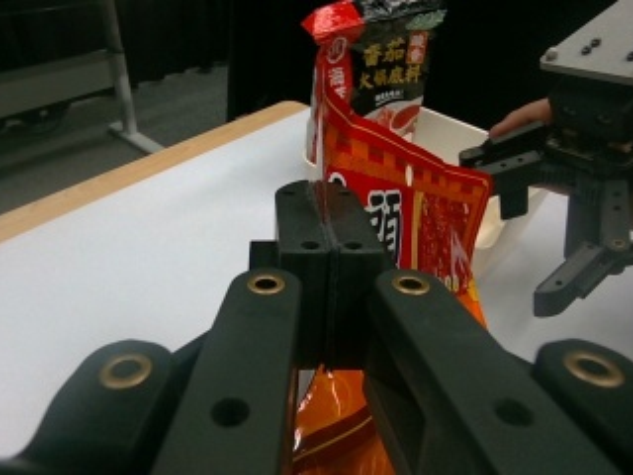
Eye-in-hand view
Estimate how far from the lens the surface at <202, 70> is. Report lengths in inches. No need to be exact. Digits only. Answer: 104
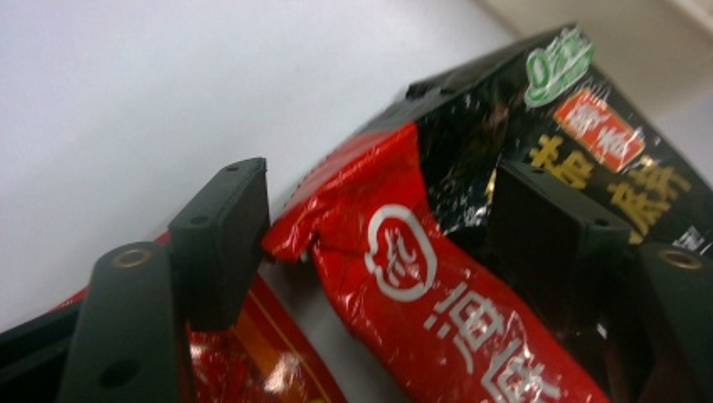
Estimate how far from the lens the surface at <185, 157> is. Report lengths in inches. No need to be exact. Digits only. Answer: 4
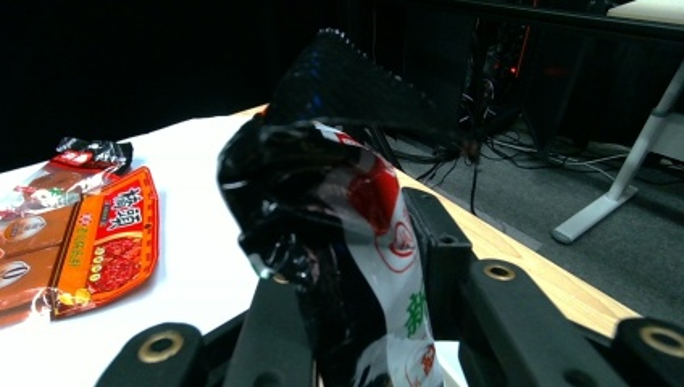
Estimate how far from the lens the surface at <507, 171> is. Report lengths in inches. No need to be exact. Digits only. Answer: 63
